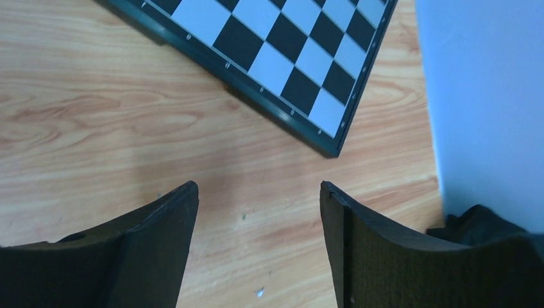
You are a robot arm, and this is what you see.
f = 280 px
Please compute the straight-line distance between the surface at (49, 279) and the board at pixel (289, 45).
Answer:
21.7 centimeters.
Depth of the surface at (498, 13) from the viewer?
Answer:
31.8 centimeters.
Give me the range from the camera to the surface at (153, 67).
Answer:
19.2 centimeters.
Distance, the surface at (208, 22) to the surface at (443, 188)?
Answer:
34.3 centimeters.
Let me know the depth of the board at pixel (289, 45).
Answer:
22.7 centimeters.
